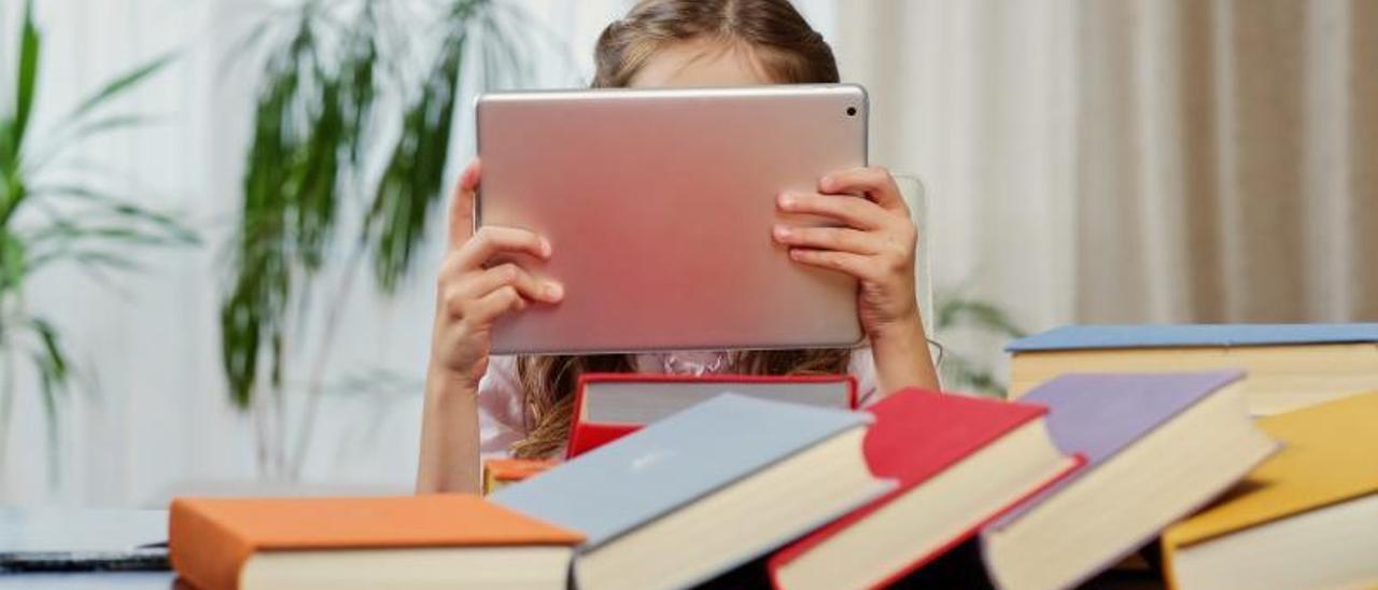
What's the length of the vector from the tablet @ 670,214 to the red book @ 678,393?
Answer: Just about 0.28 metres.
Check whether the distance from the camera to the tablet is below 4.7 metres. Reply YES or NO.
Answer: YES
What's the depth to the point at 744,253?
Answer: Somewhere near 1.97 metres.
Which sits in front relative to the camera, the point at 574,256 or the book cover @ 672,463?
Answer: The book cover @ 672,463 is nearer.
What's the distance to the red book @ 678,393 from the camera position?
Answer: It's 1.71 metres away.
Depth estimate for the point at 799,450, please.
Answer: 1.39 metres, roughly.
What's the distance from my viewpoint to the point at 688,296?
Answer: Somewhere near 1.98 metres.
